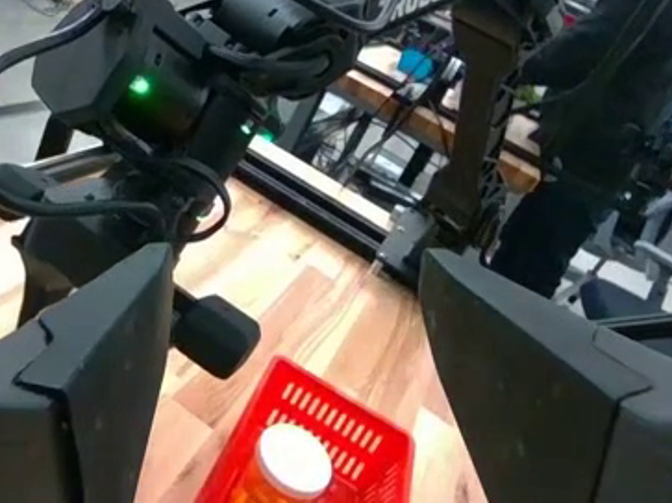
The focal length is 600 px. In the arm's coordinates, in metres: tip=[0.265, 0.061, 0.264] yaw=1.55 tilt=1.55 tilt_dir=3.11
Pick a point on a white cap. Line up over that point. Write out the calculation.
White cap: pixel (293, 455)
Spot straight below the gripper: below the image
Error right in the image ~ 0.102 m
Error up in the image ~ 0.167 m
Image right, in the arm's axes = (cos(yaw), sin(yaw)) = (cos(1.55), sin(1.55)) = (0.021, 1.000)
Image up, in the arm's axes = (-sin(yaw), cos(yaw)) = (-1.000, 0.021)
Move = error right * image right + error up * image up = 0.102 * (0.021, 1.000) + 0.167 * (-1.000, 0.021) = (-0.165, 0.106) m
Goal = tip + move = (0.265, 0.061) + (-0.165, 0.106) = (0.100, 0.167) m
Distance to move = sqrt((-0.165)**2 + 0.106**2) = 0.196 m
Already lined up (within 0.02 m)? 0.196 >= 0.02, so no
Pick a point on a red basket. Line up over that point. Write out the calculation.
Red basket: pixel (371, 448)
Spot straight below the gripper: below the image
Error right in the image ~ 0.178 m
Error up in the image ~ 0.226 m
Image right, in the arm's axes = (cos(yaw), sin(yaw)) = (cos(1.55), sin(1.55)) = (0.021, 1.000)
Image up, in the arm's axes = (-sin(yaw), cos(yaw)) = (-1.000, 0.021)
Move = error right * image right + error up * image up = 0.178 * (0.021, 1.000) + 0.226 * (-1.000, 0.021) = (-0.222, 0.183) m
Goal = tip + move = (0.265, 0.061) + (-0.222, 0.183) = (0.043, 0.244) m
Distance to move = sqrt((-0.222)**2 + 0.183**2) = 0.288 m
Already lined up (within 0.02 m)? 0.288 >= 0.02, so no
